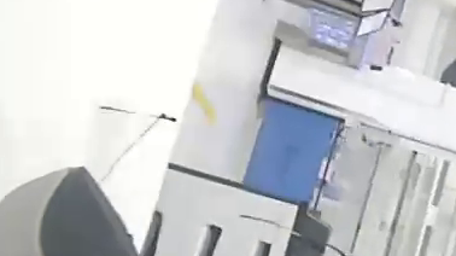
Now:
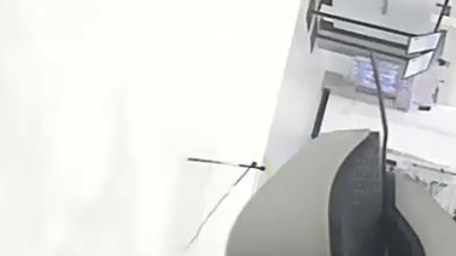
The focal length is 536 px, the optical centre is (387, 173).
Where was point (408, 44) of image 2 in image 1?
[362, 1]
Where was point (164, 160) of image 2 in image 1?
[71, 107]
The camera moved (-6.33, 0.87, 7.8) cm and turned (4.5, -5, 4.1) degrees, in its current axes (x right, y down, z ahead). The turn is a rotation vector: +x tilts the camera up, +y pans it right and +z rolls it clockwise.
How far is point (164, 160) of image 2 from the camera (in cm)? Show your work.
Same point in image 1: (71, 107)
Lens distortion: small
With the camera's turn undone = (71, 107) rotated by (-4.5, 5, -4.1) degrees = (130, 171)
Parallax in x = 130 - 164 = -34 px
Pixels from centre = 130 - 387 = -257 px
Depth = (focal length · move right - pixels from centre · move ahead) / parallax = (536 · (-6.33) - (-257) · 7.8) / (-34) = (-3392.88 - (-2004.6)) / (-34) = -1388.28 / (-34) = 40.8 cm
